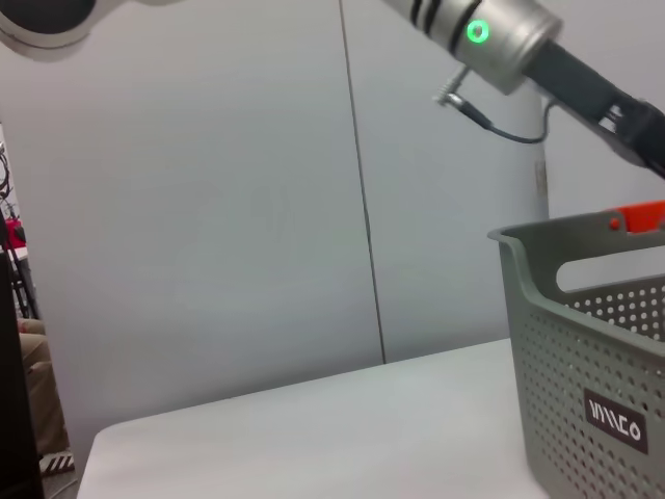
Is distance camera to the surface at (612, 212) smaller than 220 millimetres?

No

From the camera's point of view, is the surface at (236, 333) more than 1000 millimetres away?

No

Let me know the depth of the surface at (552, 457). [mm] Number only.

448

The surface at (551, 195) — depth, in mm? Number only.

832

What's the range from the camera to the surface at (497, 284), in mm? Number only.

856

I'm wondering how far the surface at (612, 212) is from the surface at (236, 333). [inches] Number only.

18.2

